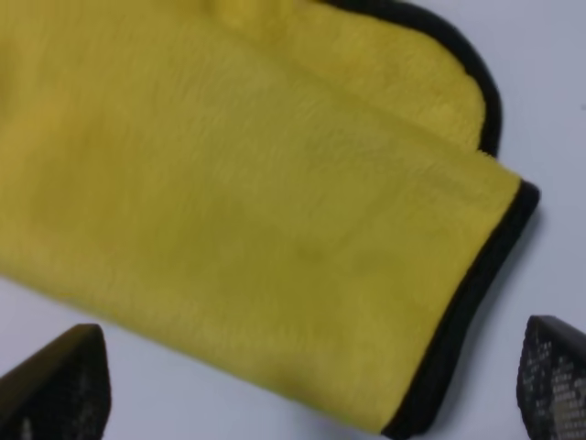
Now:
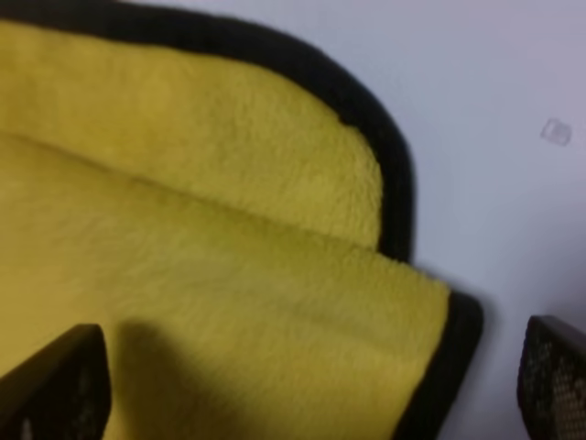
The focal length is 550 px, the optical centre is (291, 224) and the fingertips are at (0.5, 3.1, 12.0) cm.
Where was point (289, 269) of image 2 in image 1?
[425, 147]
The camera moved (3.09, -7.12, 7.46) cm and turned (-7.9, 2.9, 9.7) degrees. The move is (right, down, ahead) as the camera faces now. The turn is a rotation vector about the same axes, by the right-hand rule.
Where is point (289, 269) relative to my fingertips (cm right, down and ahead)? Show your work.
In image 1: (425, 147)
Lens distortion: small
Without the rotation = (425, 147) rotated by (7.9, -2.9, -9.7) degrees = (378, 49)
Shift in y = 49 - 269 = -220 px
Pixels from centre = 49 - 224 = -175 px
Depth = (focal length · move down - pixels from centre · move ahead) / shift = (550 · (-7.12) - (-175) · 7.46) / (-220) = (-3916 - (-1305.5)) / (-220) = -2610.5 / (-220) = 11.9 cm
Right of the camera = (x - centre x) · depth / focal length = (289 - 291) · 11.9 / 550 = 0.0 cm
Down from the camera = (y - centre y) · depth / focal length = (269 - 224) · 11.9 / 550 = 1.0 cm
Offset = (right, down, depth) - fingertips = (0.0, 1.0, 11.9) - (0.5, 3.1, 12.0) = (-0.5, -2.1, -0.1) cm
Between the fingers? no
